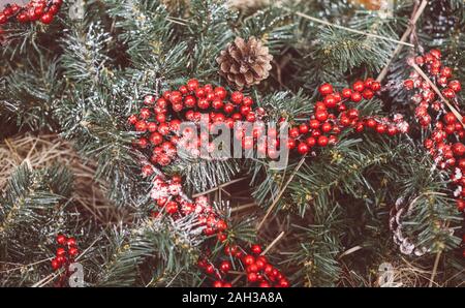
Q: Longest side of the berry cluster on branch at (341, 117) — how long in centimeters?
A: Best guess, 10 centimetres.
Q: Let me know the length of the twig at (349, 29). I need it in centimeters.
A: I'd guess 13 centimetres.
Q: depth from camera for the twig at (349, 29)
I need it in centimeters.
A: It's 68 centimetres away.
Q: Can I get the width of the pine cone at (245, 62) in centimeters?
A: It's about 5 centimetres across.
